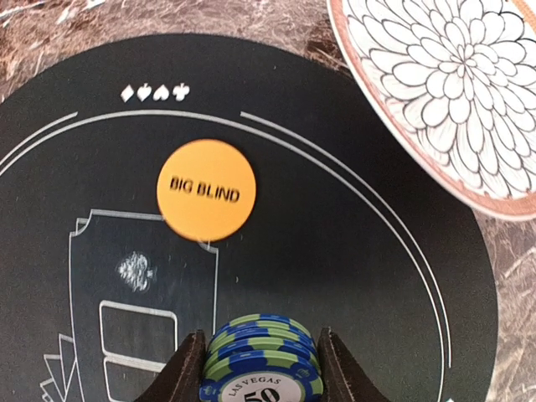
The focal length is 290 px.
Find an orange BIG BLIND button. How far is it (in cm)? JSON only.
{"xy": [207, 186], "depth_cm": 13.9}
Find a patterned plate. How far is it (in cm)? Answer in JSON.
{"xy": [444, 69], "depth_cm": 14.4}
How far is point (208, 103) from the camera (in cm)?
14.4
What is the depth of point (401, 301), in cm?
14.0
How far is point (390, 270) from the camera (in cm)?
14.1
